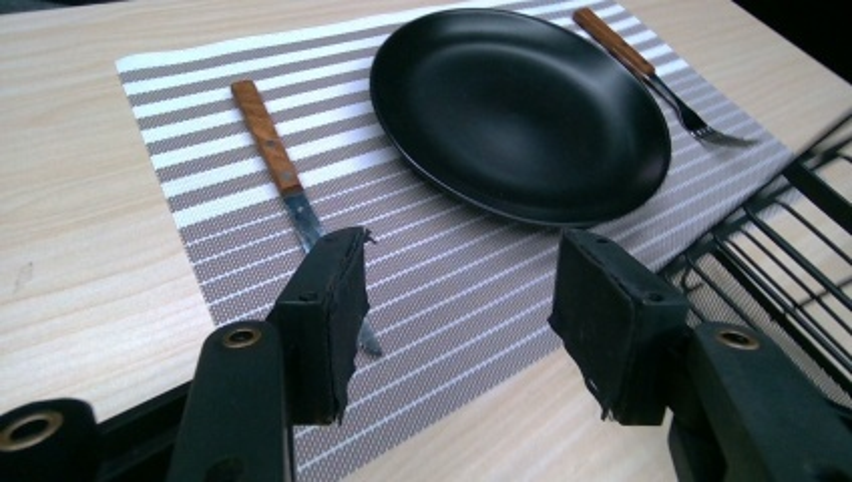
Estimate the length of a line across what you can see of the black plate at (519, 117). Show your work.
Real size ≈ 20.7 cm
Edge pixels: (376, 57), (663, 176)
Size in pixels = √((663 − 376)² + (176 − 57)²) = 311 px
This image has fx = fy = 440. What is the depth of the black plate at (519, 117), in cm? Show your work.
Depth = focal length × real size / size in pixels = 440 × 20.7 / 311 = 29.3 cm
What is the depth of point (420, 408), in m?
0.207
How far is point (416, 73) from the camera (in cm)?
31.4
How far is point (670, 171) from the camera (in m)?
0.322
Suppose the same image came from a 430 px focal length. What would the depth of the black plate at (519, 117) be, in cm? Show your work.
Depth = focal length × real size / size in pixels = 430 × 20.7 / 311 = 28.6 cm
